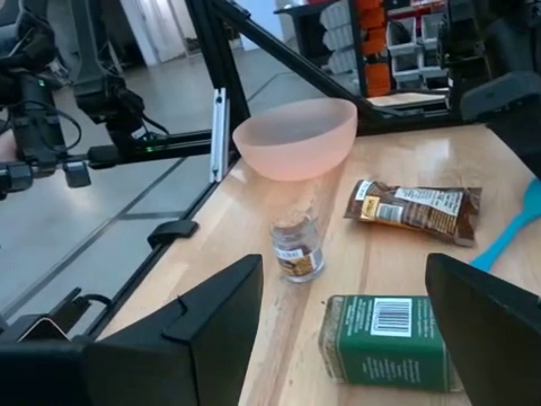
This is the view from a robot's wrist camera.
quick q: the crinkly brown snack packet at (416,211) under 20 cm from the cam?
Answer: no
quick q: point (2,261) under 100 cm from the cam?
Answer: no
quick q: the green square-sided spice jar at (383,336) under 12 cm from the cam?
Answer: no
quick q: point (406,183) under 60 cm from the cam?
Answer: yes
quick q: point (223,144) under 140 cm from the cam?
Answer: yes
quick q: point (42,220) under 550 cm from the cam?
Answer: yes
